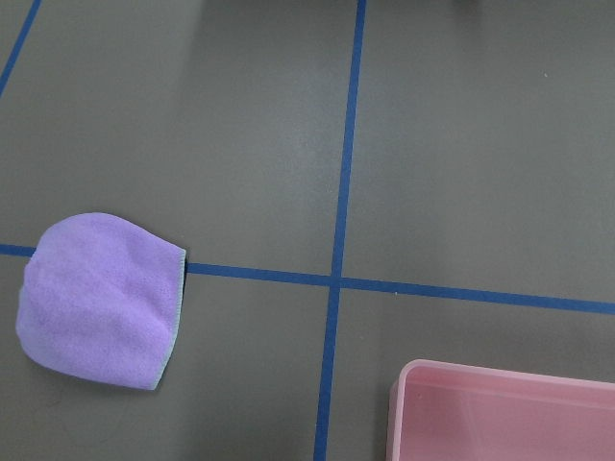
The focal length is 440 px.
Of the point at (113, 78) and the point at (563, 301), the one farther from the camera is the point at (113, 78).
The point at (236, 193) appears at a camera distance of 45.2 centimetres.
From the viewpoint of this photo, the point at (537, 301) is 40.7 centimetres away.
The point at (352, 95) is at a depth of 48.9 centimetres.
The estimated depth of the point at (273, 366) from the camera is 39.4 centimetres.
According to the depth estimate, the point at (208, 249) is 43.3 centimetres from the camera.
